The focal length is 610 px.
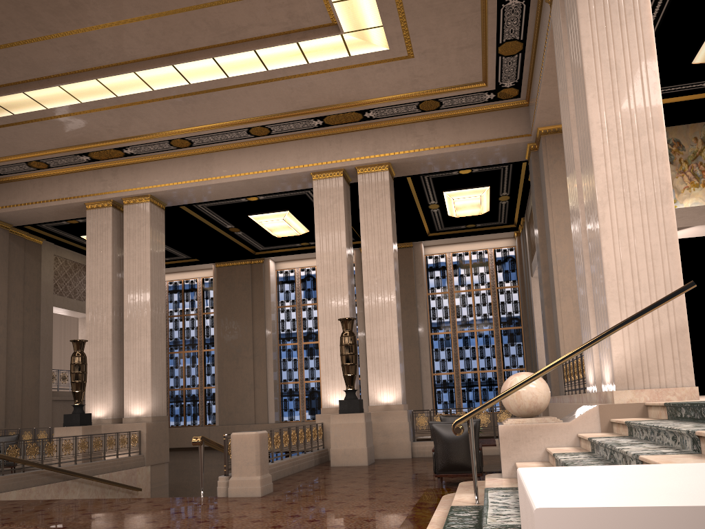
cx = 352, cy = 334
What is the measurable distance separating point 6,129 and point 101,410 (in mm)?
6457

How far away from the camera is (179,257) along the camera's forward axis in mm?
20987

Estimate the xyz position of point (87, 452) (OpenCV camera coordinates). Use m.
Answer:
(-5.49, 2.45, 12.58)

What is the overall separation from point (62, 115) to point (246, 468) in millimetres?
9072

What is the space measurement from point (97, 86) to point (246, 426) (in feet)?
38.3

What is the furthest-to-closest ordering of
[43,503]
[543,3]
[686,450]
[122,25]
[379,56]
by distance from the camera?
[379,56] > [122,25] > [543,3] > [43,503] > [686,450]

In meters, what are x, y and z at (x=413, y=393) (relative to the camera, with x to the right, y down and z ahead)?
(1.94, 1.89, 19.33)

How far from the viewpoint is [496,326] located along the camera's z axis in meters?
19.6

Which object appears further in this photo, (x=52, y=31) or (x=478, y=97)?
(x=478, y=97)

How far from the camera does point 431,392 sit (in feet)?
63.3

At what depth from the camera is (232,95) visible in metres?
12.0

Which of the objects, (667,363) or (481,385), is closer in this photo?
(667,363)

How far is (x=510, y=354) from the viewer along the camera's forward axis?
19.4 m

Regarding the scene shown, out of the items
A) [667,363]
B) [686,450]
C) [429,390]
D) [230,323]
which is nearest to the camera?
[686,450]

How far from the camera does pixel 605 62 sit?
6161 mm

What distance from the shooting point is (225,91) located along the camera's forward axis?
38.9 feet

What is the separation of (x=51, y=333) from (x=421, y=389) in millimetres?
11238

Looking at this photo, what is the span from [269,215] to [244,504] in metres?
11.0

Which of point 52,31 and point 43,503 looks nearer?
point 43,503

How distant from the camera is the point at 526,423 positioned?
5.99 meters

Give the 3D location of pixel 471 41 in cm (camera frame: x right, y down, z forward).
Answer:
(208, -512, 1062)

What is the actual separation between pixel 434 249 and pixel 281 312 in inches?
225

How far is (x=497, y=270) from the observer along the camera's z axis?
19.8 meters
